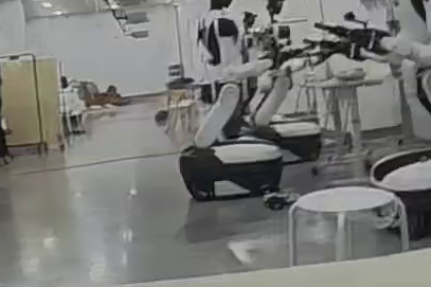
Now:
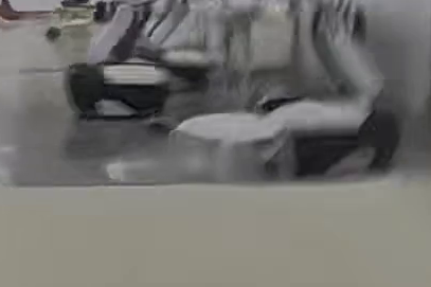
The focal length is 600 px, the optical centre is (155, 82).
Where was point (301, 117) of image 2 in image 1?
[415, 177]
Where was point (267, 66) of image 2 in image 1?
[377, 128]
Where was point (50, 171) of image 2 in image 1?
[171, 256]
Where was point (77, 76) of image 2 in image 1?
[190, 159]
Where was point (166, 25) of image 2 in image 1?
[273, 99]
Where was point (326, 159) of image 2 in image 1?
out of view
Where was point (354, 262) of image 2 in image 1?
out of view
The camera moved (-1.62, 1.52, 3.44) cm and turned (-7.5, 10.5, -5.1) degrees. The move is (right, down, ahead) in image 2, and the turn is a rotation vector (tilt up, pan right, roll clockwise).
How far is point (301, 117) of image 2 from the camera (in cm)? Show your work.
Match in image 1: (415, 177)
Lens distortion: too large to triangulate
Depth by eye ≈ 276.6 cm
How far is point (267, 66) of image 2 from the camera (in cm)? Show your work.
Match in image 1: (377, 128)
Lens distortion: too large to triangulate
Depth by eye ≈ 580.4 cm
